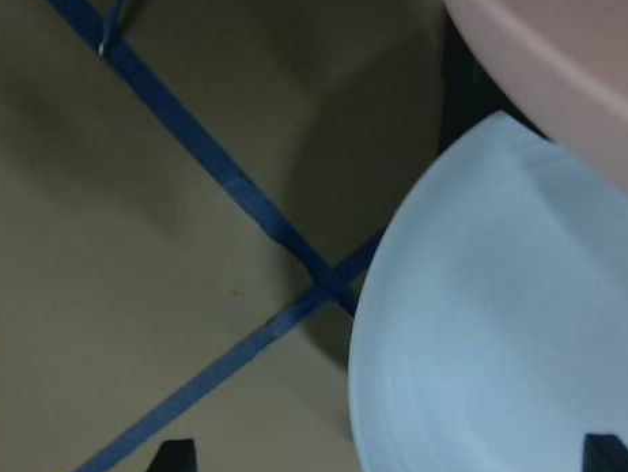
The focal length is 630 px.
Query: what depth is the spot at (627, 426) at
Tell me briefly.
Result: Somewhere near 25.6 cm.
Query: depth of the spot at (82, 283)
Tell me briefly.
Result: Around 23.7 cm.
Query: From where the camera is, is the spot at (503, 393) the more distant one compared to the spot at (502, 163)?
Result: Yes.
